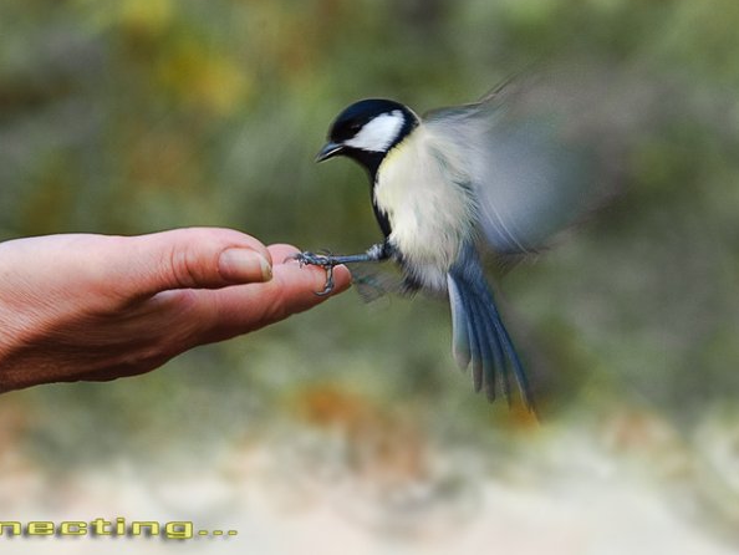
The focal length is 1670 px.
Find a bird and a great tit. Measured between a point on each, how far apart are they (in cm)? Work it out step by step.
Bird: pixel (494, 187), depth ~ 65.9 cm
Great tit: pixel (444, 215), depth ~ 65.7 cm
Gap in the image plane ~ 2.3 cm
Depth gap = 65.9 - 65.7 = 0.2 cm
Total distance = sqrt(gap in the image plane**2 + depth gap**2) = sqrt(2.3**2 + 0.2**2) = 2.3 cm
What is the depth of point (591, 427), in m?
0.820
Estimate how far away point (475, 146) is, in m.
0.660
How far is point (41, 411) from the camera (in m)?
0.771
